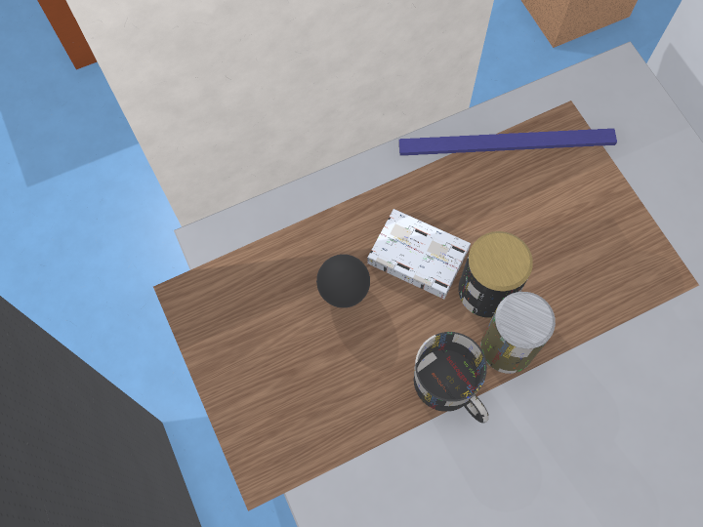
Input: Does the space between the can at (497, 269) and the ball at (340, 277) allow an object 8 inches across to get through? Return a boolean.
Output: False
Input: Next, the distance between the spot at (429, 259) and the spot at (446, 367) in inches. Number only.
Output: 5
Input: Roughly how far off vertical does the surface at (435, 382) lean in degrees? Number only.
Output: 90
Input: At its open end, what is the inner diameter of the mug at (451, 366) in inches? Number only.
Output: 3
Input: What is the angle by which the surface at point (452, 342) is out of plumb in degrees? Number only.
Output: 2
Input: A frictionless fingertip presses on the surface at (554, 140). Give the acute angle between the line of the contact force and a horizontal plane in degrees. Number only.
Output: 88
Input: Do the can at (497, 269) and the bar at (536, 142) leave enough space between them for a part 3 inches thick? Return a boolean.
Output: True
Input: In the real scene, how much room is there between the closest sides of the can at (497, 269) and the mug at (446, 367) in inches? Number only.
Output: 2
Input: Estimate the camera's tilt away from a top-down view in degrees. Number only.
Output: 21
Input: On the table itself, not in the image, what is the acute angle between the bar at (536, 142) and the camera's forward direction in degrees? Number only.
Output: 89
